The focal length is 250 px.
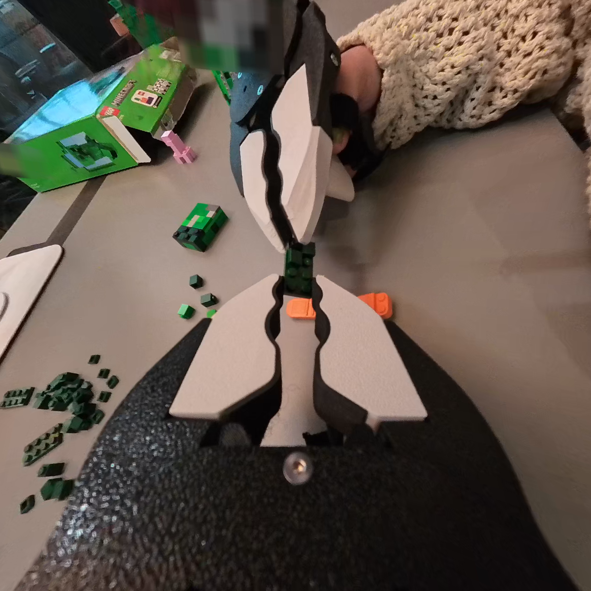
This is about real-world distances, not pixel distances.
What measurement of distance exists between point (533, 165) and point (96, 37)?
1571 millimetres

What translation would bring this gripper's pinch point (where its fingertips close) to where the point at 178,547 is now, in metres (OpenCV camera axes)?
(-0.019, 0.050, -0.104)

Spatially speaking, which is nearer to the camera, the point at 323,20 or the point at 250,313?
the point at 250,313

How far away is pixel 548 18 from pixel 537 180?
4.06 inches

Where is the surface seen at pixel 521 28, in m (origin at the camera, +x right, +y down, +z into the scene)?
(0.155, -0.183, 0.170)

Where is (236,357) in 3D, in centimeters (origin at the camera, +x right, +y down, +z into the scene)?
(-1.9, 2.0, 7.9)

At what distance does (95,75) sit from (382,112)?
58.2cm

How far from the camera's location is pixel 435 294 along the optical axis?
16.2cm

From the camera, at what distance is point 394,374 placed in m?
0.073

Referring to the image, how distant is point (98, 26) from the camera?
1010 millimetres

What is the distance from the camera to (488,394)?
13.0cm

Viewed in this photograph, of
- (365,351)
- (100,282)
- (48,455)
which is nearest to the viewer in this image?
(365,351)

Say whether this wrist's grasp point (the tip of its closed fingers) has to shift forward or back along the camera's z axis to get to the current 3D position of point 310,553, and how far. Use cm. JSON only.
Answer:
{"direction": "back", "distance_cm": 10.4}

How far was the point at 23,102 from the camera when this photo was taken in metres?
2.430

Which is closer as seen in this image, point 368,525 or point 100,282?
point 368,525

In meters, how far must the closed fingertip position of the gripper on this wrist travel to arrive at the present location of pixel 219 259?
0.125

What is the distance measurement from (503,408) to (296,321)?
0.413 feet

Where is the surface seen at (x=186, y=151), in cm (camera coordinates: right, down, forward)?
(-14.9, -19.7, 34.0)

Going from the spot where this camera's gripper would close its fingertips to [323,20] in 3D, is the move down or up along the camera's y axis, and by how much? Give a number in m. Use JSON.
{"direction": "up", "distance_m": 0.139}

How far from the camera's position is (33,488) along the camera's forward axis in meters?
0.184

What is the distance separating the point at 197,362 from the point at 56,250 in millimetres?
408

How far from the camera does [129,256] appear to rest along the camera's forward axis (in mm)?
289

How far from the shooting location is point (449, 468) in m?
0.053

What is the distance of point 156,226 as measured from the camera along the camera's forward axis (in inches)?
11.87

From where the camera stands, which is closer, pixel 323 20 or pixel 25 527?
pixel 323 20

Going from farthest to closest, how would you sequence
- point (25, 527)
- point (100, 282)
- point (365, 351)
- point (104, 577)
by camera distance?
point (100, 282), point (25, 527), point (365, 351), point (104, 577)

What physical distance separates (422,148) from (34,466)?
41.8 centimetres
